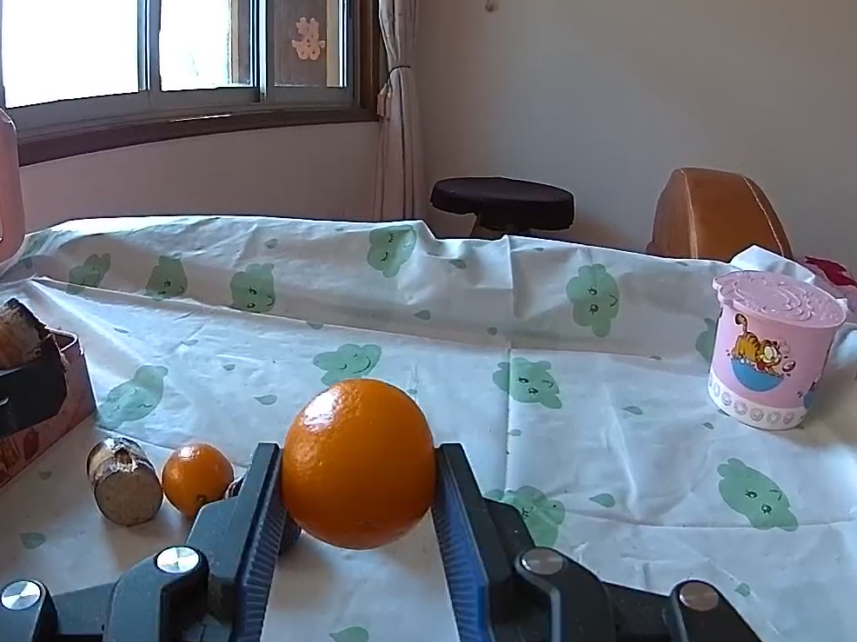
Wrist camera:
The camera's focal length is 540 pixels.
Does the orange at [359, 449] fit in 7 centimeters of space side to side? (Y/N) Y.
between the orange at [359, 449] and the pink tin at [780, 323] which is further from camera The pink tin.
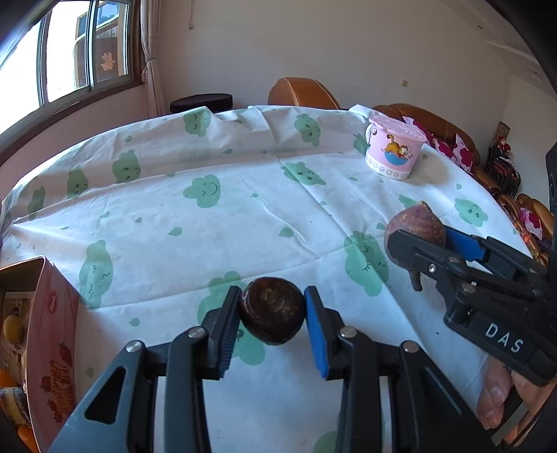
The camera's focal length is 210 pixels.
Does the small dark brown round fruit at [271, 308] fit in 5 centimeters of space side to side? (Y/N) Y.
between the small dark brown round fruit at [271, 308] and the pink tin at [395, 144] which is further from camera The pink tin.
